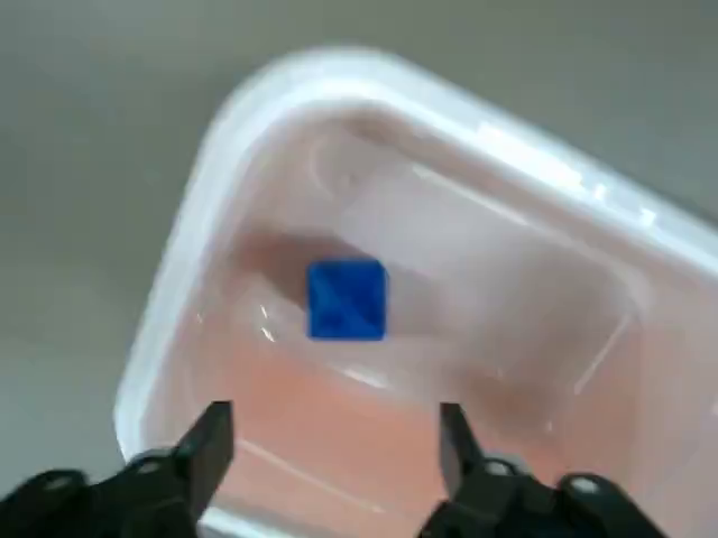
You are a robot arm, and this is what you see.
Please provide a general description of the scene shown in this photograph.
A glossy, pale container with rounded corners rests on a plain greyish surface, and a small blue block lies inside it. Two black gripper fingers extend into view from the bottom edge. The image is somewhat blurry, and bright reflections appear on the container.
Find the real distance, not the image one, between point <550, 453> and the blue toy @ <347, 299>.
Roughly 234mm.
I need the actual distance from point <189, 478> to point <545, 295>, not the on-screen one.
Roughly 297mm.
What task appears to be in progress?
Possibly picking up or placing an object
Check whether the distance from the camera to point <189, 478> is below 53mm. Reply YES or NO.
NO.
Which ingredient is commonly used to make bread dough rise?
Yeast
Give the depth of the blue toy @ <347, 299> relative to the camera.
Roughly 308mm.
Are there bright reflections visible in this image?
Yes, there are.
